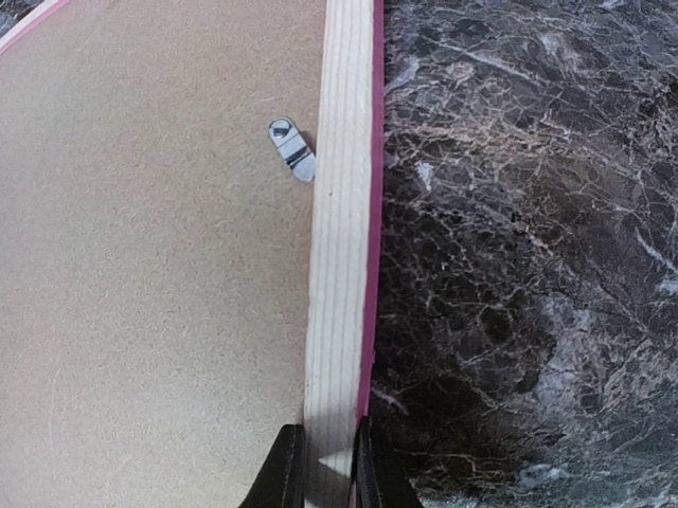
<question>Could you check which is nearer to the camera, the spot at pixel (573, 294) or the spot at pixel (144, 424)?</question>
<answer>The spot at pixel (573, 294).</answer>
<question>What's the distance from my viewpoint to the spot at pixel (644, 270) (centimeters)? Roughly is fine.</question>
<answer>The depth is 8 cm.</answer>
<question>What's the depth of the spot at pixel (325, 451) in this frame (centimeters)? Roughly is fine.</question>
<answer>8 cm.</answer>
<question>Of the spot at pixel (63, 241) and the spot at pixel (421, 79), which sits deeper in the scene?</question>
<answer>It's the spot at pixel (63, 241).</answer>
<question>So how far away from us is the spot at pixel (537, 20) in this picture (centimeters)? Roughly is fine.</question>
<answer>I'd estimate 9 cm.</answer>
